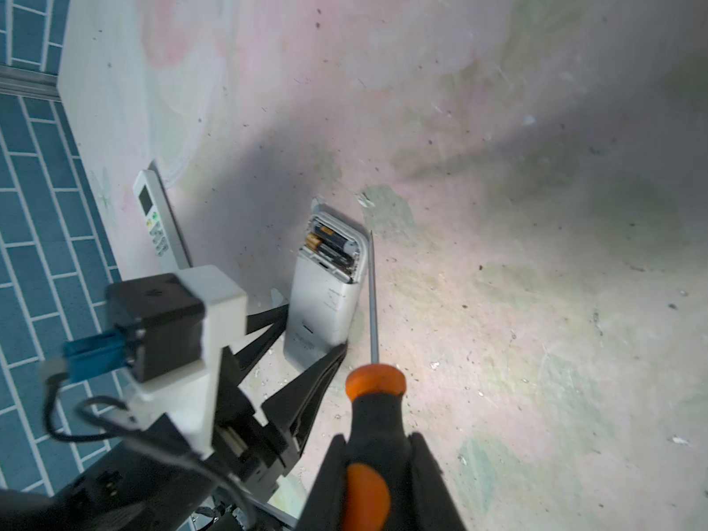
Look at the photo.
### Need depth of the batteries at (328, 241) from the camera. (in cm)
Close to 21 cm.

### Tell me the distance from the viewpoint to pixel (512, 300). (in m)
0.15 m or so.

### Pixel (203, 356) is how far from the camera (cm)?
Looks like 14 cm.

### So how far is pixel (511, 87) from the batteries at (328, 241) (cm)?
Just about 13 cm.

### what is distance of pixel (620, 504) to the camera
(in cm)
The camera is 13 cm from pixel (620, 504).

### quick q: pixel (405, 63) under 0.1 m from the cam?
No

